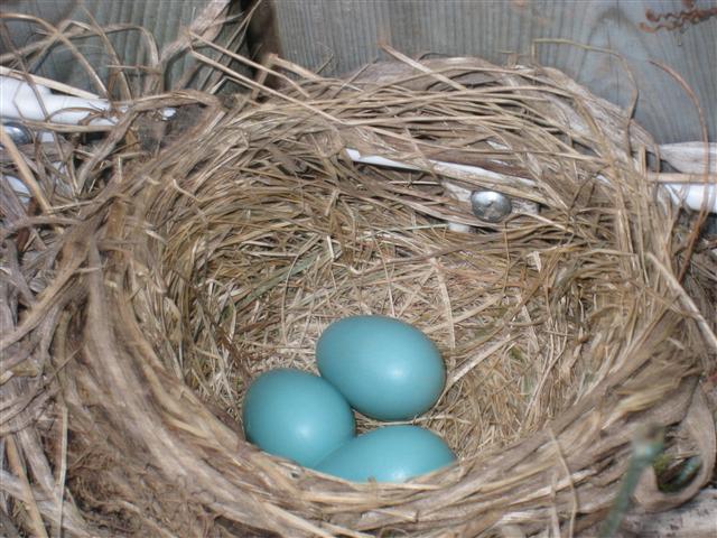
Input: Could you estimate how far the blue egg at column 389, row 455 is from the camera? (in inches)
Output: 10.0 in
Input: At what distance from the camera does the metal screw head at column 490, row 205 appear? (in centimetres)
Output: 27.8 cm
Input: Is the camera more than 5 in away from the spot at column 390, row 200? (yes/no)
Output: yes
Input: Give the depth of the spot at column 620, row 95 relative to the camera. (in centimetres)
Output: 27.3 cm
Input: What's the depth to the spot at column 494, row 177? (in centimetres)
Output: 27.5 cm
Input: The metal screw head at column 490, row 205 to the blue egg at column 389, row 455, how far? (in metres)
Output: 0.061 m
